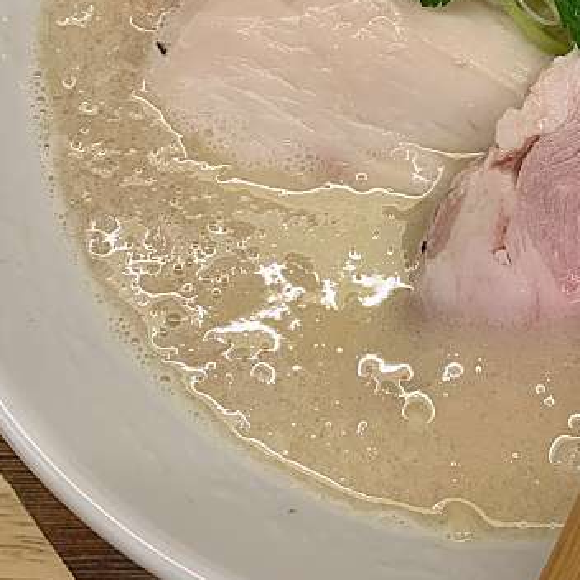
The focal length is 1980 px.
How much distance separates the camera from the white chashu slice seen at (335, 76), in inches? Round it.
About 14 inches.
